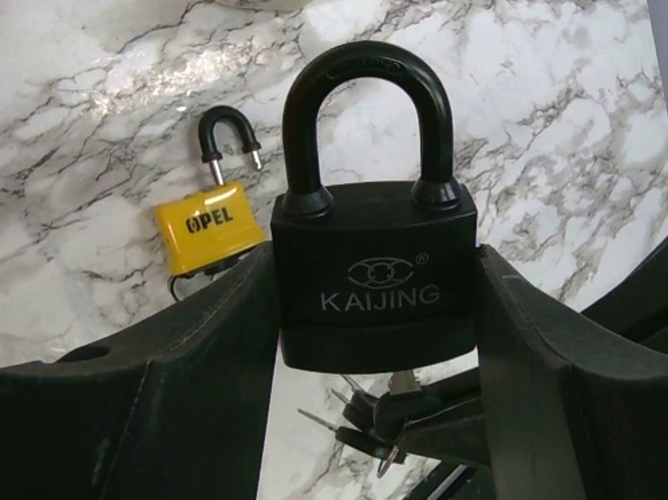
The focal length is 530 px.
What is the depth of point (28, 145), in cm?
23.4
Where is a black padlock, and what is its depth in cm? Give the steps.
Pixel: (374, 257)
Edges: (373, 42), (373, 372)
Size in the image = 372 - 42 = 330 px
Actual size ≈ 8.4 cm
Distance from the camera = focal length * actual size / size in the image = 530 * 8.4 / 330 = 13.5 cm
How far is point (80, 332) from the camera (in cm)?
24.8
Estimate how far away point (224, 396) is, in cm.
9.4
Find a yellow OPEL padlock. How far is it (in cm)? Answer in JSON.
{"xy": [209, 227], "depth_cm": 25.8}
